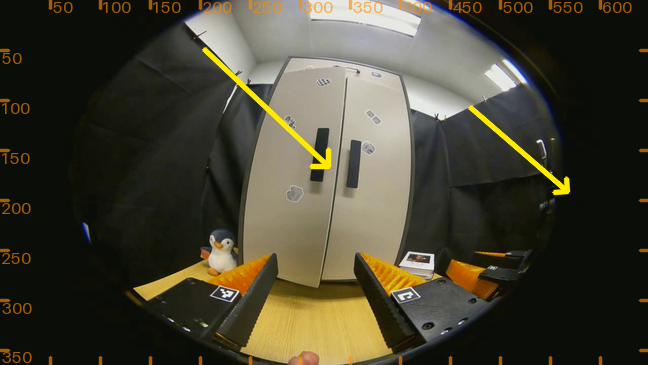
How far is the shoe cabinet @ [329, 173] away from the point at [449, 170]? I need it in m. 1.193 meters.
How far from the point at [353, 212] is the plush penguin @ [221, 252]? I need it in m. 0.500 meters.
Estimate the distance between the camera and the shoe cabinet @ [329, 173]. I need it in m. 0.385 meters.
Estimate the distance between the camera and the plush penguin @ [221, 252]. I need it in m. 0.466 meters.
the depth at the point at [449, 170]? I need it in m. 1.012 meters.
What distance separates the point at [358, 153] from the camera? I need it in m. 0.406 meters.
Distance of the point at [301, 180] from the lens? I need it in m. 0.392 meters.
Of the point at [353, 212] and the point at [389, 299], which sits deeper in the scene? The point at [353, 212].
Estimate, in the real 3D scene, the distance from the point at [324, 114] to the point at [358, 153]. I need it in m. 0.148 meters.
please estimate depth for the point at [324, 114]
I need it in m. 0.393 meters.
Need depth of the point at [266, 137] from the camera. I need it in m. 0.416 meters.
